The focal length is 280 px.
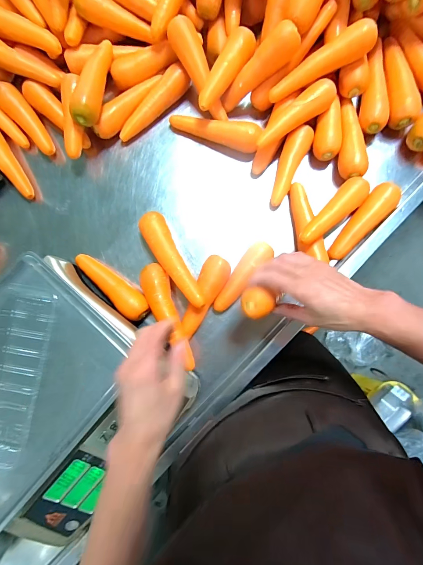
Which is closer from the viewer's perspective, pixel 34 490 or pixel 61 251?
pixel 34 490

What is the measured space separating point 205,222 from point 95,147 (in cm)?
27.3

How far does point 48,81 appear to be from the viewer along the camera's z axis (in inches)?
20.78

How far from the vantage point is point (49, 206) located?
0.543 metres

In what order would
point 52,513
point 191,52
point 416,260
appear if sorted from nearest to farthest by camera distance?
point 52,513, point 191,52, point 416,260

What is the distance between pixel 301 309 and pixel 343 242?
0.186m

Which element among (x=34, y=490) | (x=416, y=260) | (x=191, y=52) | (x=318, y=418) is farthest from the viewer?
(x=416, y=260)

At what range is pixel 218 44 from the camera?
0.521 meters

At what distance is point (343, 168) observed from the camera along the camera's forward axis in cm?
48.7

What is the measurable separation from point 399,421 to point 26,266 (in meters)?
1.127

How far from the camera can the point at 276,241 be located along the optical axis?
1.653ft

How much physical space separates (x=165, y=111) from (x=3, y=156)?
324mm

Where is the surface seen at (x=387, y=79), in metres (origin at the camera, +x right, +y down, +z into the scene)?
(0.321, -0.369, 0.507)

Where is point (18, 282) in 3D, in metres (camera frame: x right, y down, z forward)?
(-0.282, 0.000, 0.407)

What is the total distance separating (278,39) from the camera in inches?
17.37

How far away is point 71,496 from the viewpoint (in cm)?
43.6

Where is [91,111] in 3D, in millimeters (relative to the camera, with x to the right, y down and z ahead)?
(-206, -293, 477)

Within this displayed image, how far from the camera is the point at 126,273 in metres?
0.522

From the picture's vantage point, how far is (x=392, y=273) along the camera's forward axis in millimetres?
1283

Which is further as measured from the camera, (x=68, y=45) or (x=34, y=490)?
(x=68, y=45)

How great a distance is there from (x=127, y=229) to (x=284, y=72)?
1.293ft

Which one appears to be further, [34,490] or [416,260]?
[416,260]

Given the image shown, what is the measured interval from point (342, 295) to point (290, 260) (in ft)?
0.248
